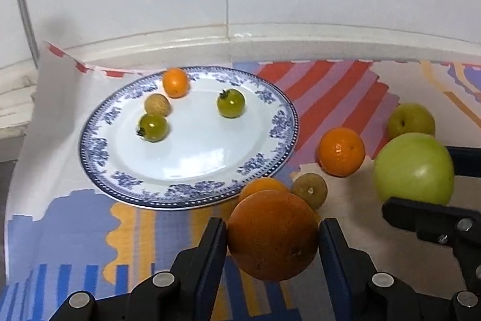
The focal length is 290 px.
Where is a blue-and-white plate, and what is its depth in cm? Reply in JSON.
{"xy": [208, 155], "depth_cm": 25.3}
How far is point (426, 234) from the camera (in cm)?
11.8
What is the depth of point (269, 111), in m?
0.297
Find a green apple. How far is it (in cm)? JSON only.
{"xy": [413, 166], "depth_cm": 13.8}
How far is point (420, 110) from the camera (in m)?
0.254
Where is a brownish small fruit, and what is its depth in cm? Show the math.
Pixel: (311, 188)
Edge pixels: (298, 177), (325, 199)
Size in pixels = √((325 - 298)² + (199 - 177)²) = 35 px
Real size ≈ 2.6 cm
Depth = focal length × real size / size in pixels = 290 × 2.6 / 35 = 21.5 cm
